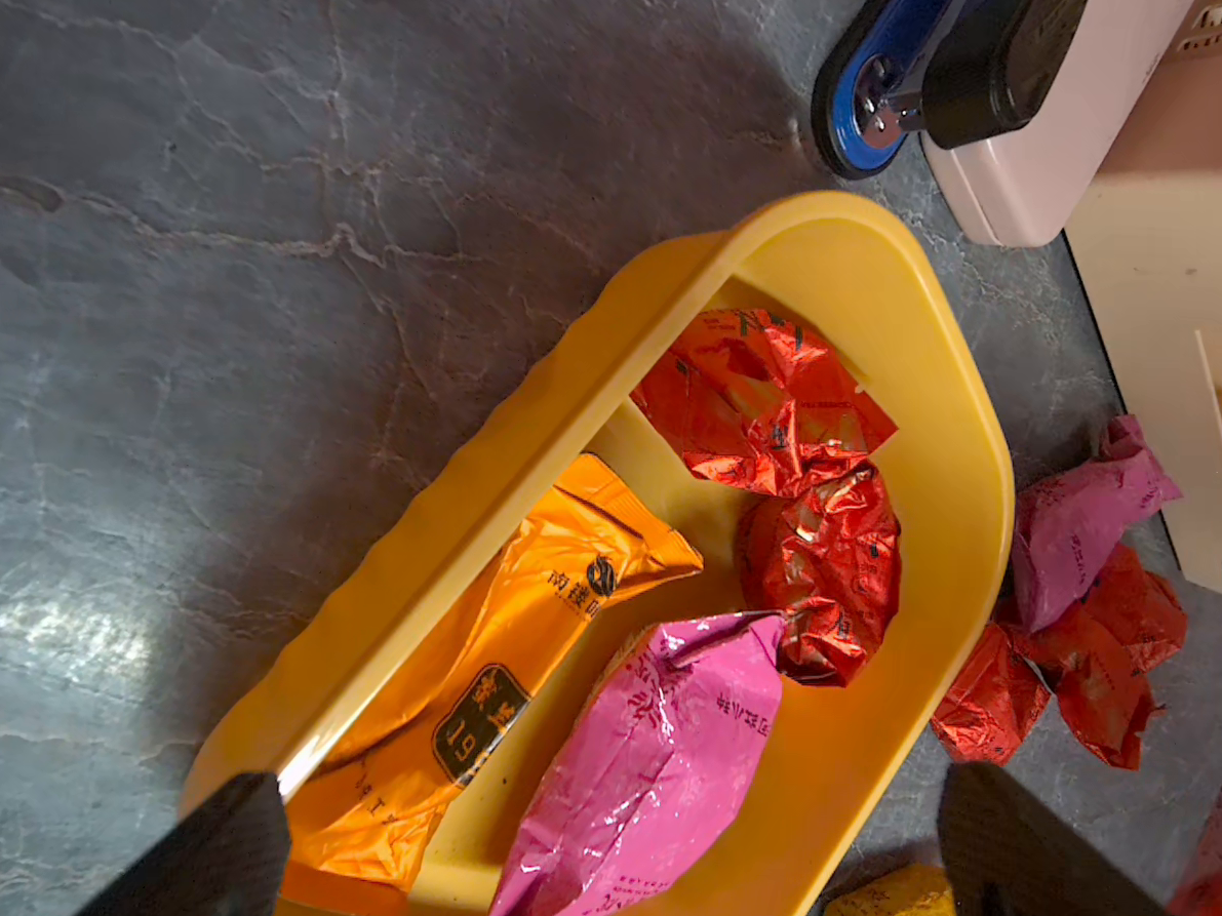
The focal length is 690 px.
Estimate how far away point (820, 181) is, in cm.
24.2
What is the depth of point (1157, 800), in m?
0.536
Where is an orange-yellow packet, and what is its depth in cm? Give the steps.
Location: (591, 549)
Opposite edges: (306, 904), (644, 506)
Size in pixels = √((644 - 306)² + (904 - 506)²) = 522 px
Real size ≈ 12.7 cm
Depth = focal length · real size / size in pixels = 690 · 12.7 / 522 = 16.8 cm
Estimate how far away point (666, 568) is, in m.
0.188
